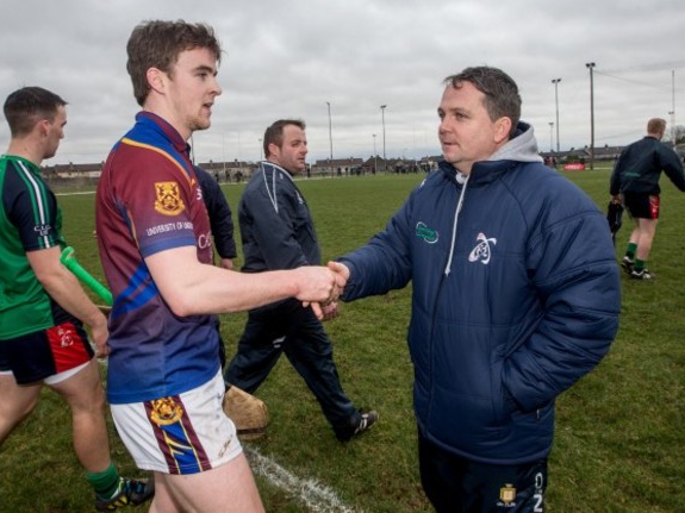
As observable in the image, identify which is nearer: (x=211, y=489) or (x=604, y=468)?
(x=211, y=489)

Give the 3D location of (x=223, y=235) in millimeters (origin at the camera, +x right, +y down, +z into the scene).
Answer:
(-1026, -185, 4514)

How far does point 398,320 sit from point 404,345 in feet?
3.12

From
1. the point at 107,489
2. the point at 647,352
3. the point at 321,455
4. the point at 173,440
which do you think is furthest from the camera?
the point at 647,352

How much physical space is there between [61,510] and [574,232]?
3718mm

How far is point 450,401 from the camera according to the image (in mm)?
2292

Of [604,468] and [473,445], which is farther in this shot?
[604,468]

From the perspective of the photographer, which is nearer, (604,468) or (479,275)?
(479,275)

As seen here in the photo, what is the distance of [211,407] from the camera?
208cm

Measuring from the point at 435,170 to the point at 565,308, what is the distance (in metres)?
1.05

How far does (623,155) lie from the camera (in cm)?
905

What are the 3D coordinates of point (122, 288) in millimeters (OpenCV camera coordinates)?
(-840, 123, 1996)

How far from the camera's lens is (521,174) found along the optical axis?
227 cm

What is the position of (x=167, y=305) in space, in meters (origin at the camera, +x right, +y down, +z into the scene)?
(-0.65, 0.18, 1.96)

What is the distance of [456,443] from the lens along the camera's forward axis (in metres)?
2.30

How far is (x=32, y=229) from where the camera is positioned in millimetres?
2873

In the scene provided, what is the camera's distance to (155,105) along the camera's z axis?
6.82ft

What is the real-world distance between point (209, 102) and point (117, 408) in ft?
4.21

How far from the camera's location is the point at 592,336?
79.0 inches

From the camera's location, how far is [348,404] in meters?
4.20

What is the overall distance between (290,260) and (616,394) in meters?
3.32

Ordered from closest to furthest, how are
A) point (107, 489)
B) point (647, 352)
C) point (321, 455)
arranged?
point (107, 489) → point (321, 455) → point (647, 352)

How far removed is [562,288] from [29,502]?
380cm
